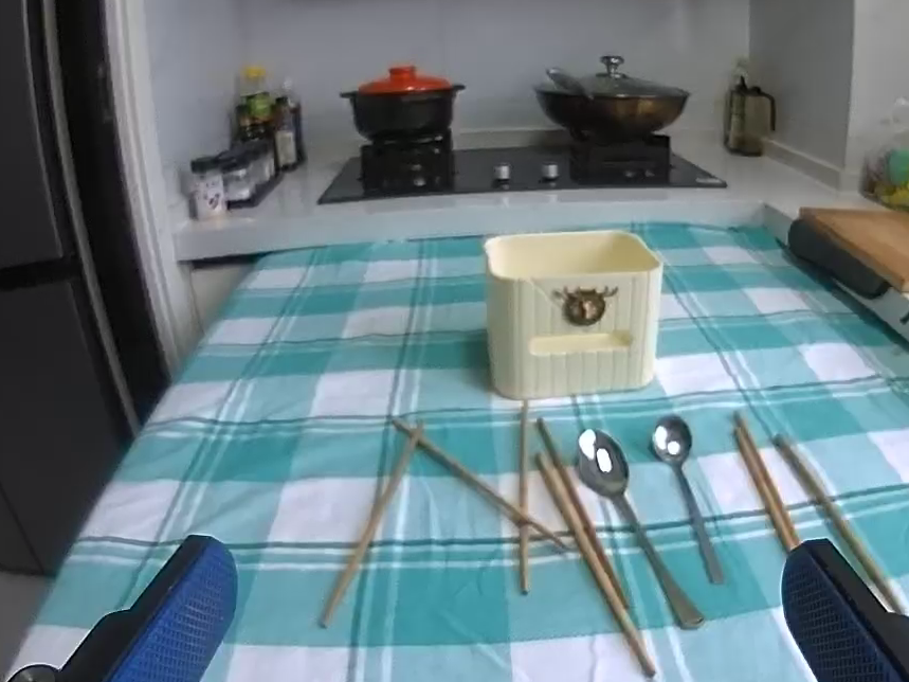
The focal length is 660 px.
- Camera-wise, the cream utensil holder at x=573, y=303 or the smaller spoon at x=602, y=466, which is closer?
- the smaller spoon
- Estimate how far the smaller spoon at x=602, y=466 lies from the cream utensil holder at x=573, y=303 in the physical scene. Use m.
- 0.154 metres
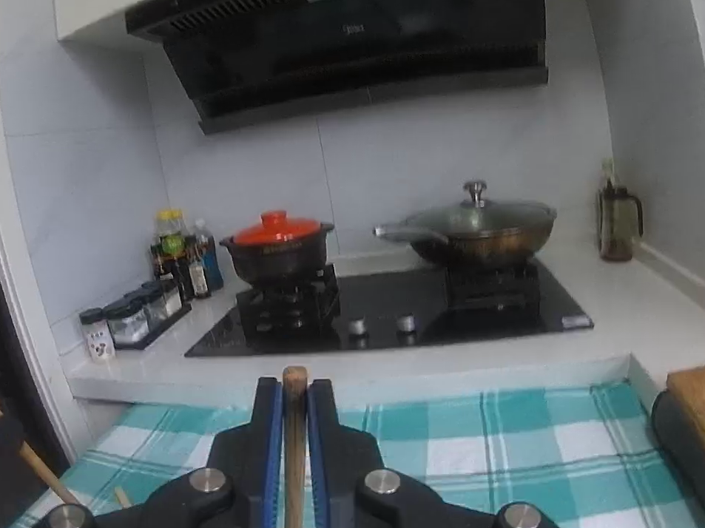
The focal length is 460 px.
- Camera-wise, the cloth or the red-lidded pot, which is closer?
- the cloth
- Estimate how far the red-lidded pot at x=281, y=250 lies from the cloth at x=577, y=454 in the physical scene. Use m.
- 0.643 metres
